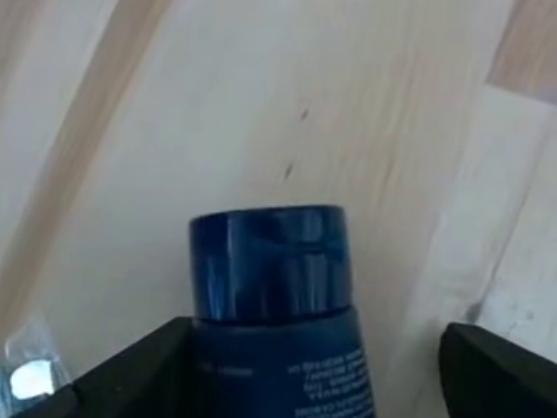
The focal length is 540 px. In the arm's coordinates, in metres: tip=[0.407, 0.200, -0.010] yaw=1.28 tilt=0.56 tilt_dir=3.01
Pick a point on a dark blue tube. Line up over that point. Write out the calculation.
Dark blue tube: at (276, 364)
Spot straight below the gripper: (319, 338)
Offset right in the image: about -0.007 m
Offset up in the image: about -0.004 m
Image right, in the arm's axes = (cos(yaw), sin(yaw)) = (cos(1.28), sin(1.28)) = (0.287, 0.958)
Image up, in the arm's axes = (-sin(yaw), cos(yaw)) = (-0.958, 0.287)
Move = offset right * image right + offset up * image up = -0.007 * (0.287, 0.958) + (-0.004) * (-0.958, 0.287) = (0.002, -0.008) m
Target = tip + move = (0.407, 0.200) + (0.002, -0.008) = (0.409, 0.192) m
Distance to move = sqrt(0.002^2 + (-0.008)^2) = 0.008 m
Lined up before the move (within 0.02 m)? 0.008 < 0.02, so yes
